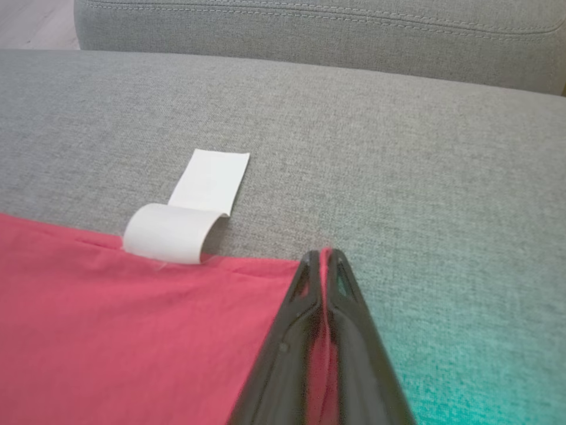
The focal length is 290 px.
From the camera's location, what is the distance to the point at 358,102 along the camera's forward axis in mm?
151

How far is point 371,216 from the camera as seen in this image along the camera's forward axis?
10.7cm

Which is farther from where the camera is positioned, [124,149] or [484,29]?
[484,29]

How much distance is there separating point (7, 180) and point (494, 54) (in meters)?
0.339

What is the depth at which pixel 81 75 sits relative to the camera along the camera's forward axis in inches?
7.36

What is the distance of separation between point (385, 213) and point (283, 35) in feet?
0.786

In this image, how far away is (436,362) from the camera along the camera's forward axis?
0.078 metres

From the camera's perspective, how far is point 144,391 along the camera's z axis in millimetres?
80

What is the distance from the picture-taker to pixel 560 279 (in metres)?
0.086

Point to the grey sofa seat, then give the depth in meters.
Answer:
(473, 177), 0.114 meters

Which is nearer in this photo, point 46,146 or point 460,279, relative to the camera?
point 460,279

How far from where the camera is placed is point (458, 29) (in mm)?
237

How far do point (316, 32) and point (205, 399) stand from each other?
0.292 meters

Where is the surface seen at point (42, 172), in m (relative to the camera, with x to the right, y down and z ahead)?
(-0.104, -0.017, 0.138)

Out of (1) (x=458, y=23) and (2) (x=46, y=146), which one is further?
(1) (x=458, y=23)

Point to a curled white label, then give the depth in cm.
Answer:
(187,221), 10.7 cm

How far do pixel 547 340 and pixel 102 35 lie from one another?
44.1 cm

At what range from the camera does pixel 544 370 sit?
0.237ft

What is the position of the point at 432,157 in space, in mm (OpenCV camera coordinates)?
(65, -24, 122)
